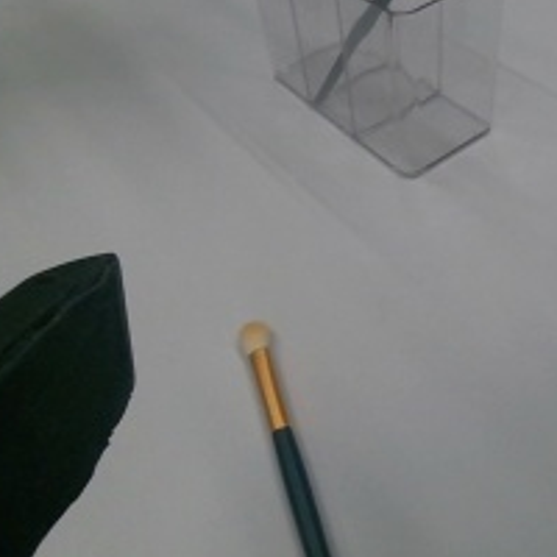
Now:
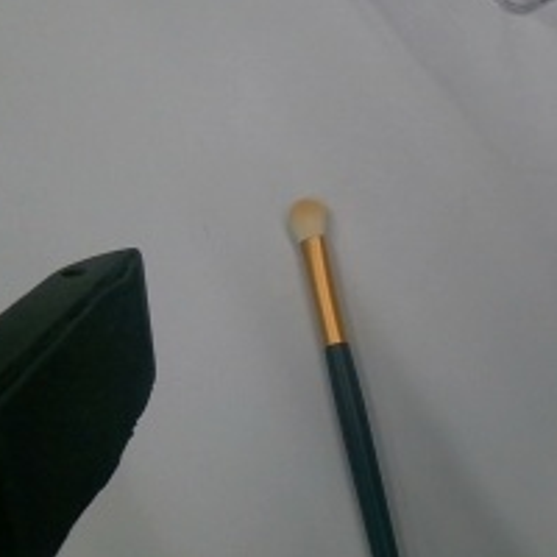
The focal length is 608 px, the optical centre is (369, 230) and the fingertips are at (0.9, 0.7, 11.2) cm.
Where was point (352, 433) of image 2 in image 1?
[297, 500]
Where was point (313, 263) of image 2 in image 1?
[259, 369]
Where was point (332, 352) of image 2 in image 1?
[278, 435]
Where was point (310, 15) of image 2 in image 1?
[251, 196]
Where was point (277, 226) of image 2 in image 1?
[228, 347]
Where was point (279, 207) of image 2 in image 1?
[229, 332]
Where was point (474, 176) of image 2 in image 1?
[388, 293]
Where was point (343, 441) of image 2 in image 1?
[289, 506]
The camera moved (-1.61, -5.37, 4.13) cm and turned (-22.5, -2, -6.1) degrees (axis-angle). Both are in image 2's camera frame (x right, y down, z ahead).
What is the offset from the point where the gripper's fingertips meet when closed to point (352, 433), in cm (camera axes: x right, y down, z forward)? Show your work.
Match in image 1: (297, 500)
Lens distortion: small
Corrected for the turn = (297, 500) rotated by (22.5, 2, 6.1) degrees = (310, 238)
Disparity in y = 238 - 433 = -195 px
Pixels from centre = 238 - 230 = 8 px
Depth = (focal length * move down - pixels from centre * move ahead) / disparity = (608 * (-5.37) - 8 * 4.13) / (-195) = (-3264.96 - 33.04) / (-195) = -3298 / (-195) = 16.9 cm
Right of the camera = (x - centre x) * depth / focal length = (352 - 369) * 16.9 / 608 = -0.5 cm
Down from the camera = (y - centre y) * depth / focal length = (433 - 230) * 16.9 / 608 = 5.6 cm
From the fingertips = (right, down, depth) - fingertips = (-0.5, 5.6, 16.9) - (0.9, 0.7, 11.2) = (-1.4, 4.9, 5.7) cm
Between the fingers? no
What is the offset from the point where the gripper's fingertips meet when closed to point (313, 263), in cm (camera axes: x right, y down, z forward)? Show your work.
Match in image 1: (259, 369)
Lens distortion: small
Corrected for the turn = (259, 369) rotated by (22.5, 2, 6.1) degrees = (281, 116)
Disparity in y = 116 - 263 = -147 px
Pixels from centre = 116 - 230 = -114 px
Depth = (focal length * move down - pixels from centre * move ahead) / disparity = (608 * (-5.37) - (-114) * 4.13) / (-147) = (-3264.96 - (-470.82)) / (-147) = -2794.14 / (-147) = 19.0 cm
Right of the camera = (x - centre x) * depth / focal length = (313 - 369) * 19.0 / 608 = -1.8 cm
Down from the camera = (y - centre y) * depth / focal length = (263 - 230) * 19.0 / 608 = 1.0 cm
From the fingertips = (right, down, depth) - fingertips = (-1.8, 1.0, 19.0) - (0.9, 0.7, 11.2) = (-2.7, 0.3, 7.8) cm
Between the fingers? no
